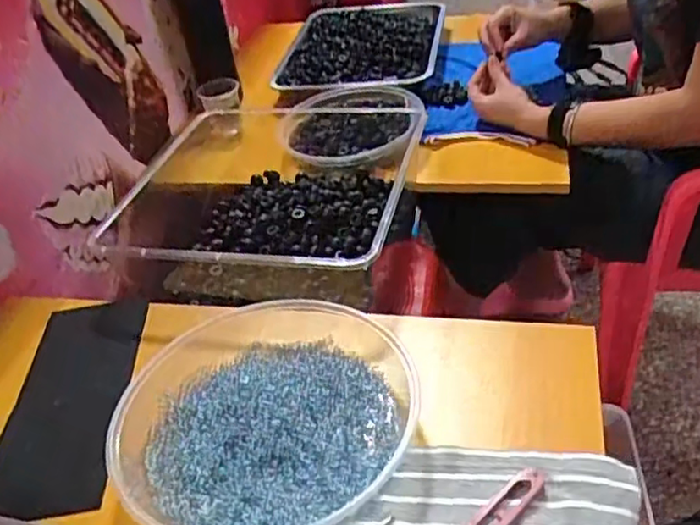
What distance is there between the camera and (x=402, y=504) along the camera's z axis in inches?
17.97

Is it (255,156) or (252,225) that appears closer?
(252,225)

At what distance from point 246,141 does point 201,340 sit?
1.645 feet

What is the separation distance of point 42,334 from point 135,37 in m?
0.491

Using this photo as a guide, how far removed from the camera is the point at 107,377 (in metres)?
0.644

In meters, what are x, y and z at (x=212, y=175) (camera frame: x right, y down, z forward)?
(-0.226, -0.142, 1.100)

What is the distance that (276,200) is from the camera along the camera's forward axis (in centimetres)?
77.8

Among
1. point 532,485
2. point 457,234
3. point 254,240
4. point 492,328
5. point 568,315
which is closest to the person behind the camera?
point 532,485

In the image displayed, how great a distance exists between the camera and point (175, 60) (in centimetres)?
107.9

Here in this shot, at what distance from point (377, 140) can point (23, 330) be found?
1.669ft

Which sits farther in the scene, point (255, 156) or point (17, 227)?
point (255, 156)

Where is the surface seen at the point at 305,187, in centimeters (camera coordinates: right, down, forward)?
(-5.5, -9.2, 82.3)

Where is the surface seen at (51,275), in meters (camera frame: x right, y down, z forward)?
(-0.352, 0.016, 0.794)

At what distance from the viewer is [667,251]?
0.890 m

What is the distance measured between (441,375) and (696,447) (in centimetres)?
69.4

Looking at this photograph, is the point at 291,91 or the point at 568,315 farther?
the point at 568,315

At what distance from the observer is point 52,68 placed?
0.790 m

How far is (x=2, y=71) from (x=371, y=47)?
2.064 feet

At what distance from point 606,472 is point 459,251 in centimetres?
66.2

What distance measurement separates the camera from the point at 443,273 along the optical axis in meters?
1.044

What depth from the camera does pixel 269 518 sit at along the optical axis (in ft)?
1.471

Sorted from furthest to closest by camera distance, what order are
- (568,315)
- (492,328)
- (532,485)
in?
(568,315) > (492,328) > (532,485)

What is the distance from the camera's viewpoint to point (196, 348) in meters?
0.621
